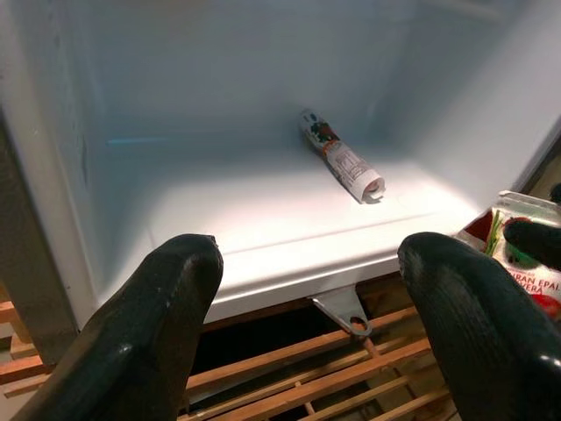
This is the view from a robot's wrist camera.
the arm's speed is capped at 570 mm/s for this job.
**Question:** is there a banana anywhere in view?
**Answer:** no, there isn't

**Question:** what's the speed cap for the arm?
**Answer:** 570 mm/s

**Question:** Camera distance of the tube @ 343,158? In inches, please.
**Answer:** ~14.3 inches

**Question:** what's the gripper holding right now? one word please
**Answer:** nothing

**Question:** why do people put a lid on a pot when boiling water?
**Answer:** the lid keeps heat in so the water boils faster.

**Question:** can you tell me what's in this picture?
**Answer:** two black gripper fingers are in front of an open white compartment with a small rolled-up printed tube inside, above some wooden slats.

